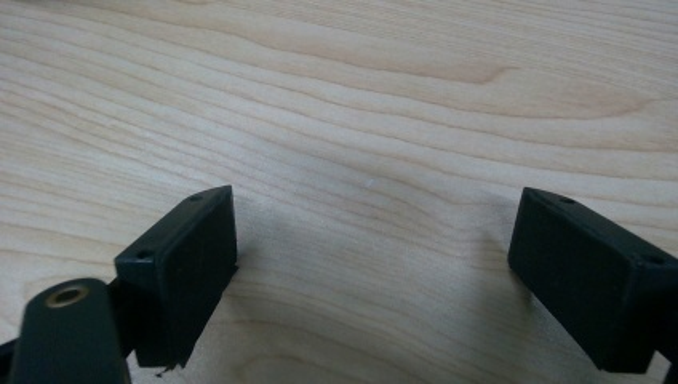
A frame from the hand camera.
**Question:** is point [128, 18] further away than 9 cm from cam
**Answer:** yes

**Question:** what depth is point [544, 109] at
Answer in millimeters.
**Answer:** 127 mm

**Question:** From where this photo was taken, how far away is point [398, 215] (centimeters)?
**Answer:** 10.9 cm

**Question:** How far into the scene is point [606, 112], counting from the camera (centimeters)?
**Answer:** 12.6 cm

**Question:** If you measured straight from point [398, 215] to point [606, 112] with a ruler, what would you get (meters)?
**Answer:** 0.089 m

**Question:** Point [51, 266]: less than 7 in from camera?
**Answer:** yes

